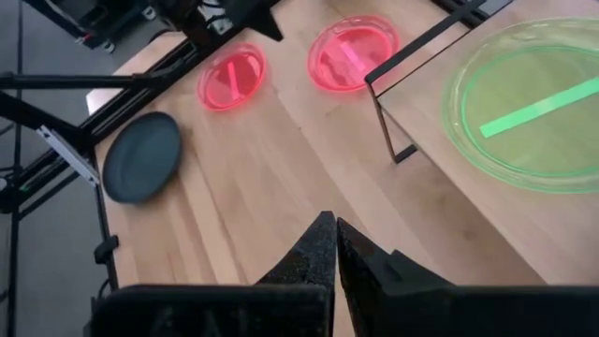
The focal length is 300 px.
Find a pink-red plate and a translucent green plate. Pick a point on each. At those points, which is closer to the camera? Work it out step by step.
Pink-red plate: at (357, 43), depth ≈ 52.1 cm
Translucent green plate: at (520, 99), depth ≈ 25.5 cm
Compare the depths: 25.5 < 52.1
Closer: translucent green plate
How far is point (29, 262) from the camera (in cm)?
193.3
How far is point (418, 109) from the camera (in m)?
0.28
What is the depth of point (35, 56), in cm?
287.7
